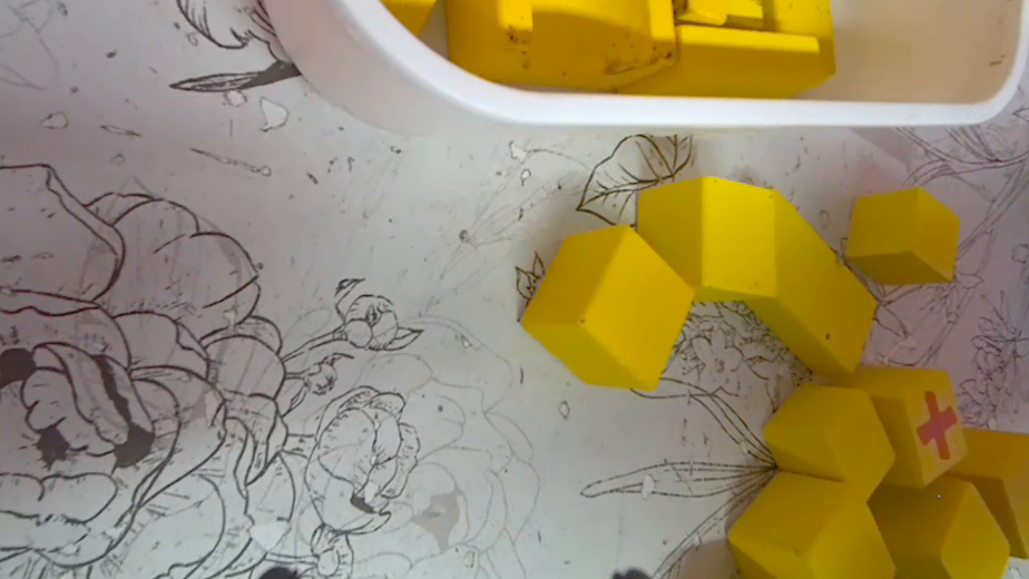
depth order the red cross vs the yellow cube seen at [604, 315] - farther: The red cross
the yellow cube seen at [604, 315] span across: 1.5 inches
